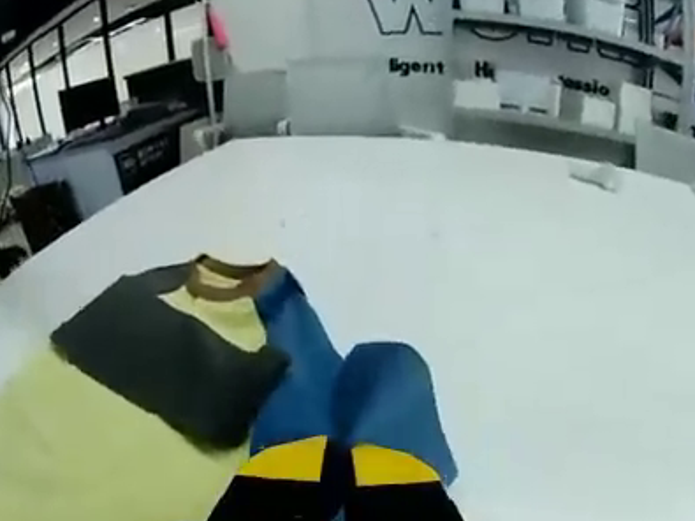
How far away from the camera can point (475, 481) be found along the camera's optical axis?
0.691 ft

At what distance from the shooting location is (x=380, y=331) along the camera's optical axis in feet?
1.15

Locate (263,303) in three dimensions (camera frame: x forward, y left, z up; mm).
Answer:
(361, 83, -43)

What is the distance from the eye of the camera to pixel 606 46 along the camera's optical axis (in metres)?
1.82

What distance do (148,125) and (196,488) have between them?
7.917 ft

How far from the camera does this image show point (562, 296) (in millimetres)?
377

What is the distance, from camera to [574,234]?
1.637 ft

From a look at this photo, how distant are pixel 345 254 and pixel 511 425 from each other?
295 mm

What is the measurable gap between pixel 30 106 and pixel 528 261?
652.5 centimetres

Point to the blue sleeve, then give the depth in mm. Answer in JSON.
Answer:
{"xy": [359, 402], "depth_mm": 114}

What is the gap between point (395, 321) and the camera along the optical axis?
361 mm

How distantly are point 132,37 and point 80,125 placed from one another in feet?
5.57

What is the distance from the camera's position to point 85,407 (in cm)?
25.8

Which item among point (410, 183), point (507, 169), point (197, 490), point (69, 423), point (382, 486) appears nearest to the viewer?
point (382, 486)

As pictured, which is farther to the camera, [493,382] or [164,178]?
[164,178]

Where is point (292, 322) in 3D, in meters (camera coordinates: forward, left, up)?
(0.330, 0.049, -0.056)

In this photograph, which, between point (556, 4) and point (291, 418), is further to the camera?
point (556, 4)

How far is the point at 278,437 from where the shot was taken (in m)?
0.23
